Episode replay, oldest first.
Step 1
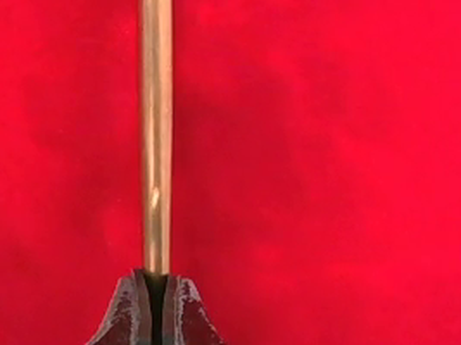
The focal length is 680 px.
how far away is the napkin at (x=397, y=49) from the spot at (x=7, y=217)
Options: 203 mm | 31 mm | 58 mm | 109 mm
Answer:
109 mm
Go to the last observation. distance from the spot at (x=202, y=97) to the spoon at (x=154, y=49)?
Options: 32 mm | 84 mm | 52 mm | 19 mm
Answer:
19 mm
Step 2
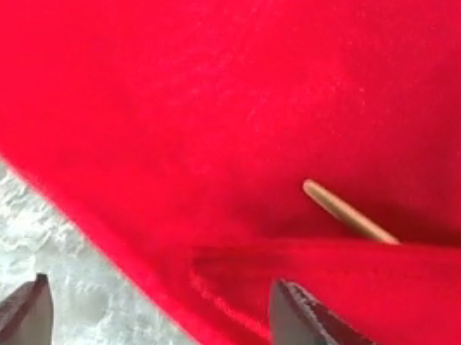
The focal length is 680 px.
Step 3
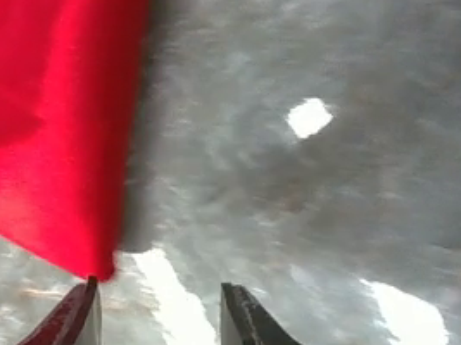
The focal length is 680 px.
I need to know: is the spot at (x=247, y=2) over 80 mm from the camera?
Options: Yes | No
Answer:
Yes
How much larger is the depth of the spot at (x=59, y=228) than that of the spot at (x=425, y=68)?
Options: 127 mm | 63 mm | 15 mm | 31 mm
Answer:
31 mm
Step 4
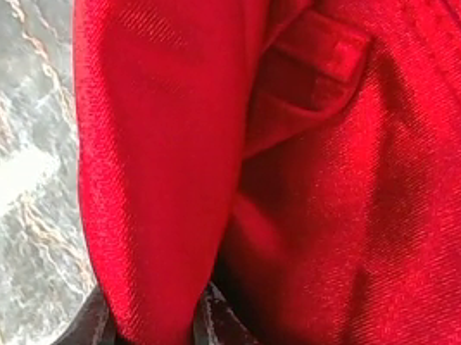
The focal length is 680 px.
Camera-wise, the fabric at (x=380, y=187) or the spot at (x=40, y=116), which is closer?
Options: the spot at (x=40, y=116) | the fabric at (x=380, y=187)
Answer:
the fabric at (x=380, y=187)
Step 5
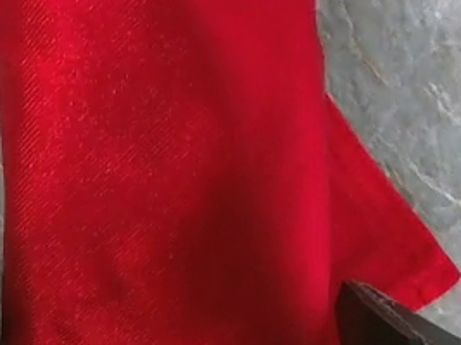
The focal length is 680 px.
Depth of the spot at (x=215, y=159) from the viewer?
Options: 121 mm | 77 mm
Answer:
121 mm
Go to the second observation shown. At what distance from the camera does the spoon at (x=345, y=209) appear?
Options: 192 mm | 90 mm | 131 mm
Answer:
192 mm
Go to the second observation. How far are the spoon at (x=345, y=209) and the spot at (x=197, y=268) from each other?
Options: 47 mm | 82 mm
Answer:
47 mm
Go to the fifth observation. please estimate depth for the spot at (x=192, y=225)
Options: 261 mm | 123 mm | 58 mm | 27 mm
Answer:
123 mm
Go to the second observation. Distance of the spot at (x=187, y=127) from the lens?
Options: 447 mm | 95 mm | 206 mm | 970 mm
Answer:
206 mm
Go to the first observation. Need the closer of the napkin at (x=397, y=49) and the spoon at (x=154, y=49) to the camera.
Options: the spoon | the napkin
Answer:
the spoon
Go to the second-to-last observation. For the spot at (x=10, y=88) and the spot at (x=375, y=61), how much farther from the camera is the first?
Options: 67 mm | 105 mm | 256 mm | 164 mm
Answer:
67 mm
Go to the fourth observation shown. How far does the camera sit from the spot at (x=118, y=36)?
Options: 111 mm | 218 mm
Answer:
111 mm
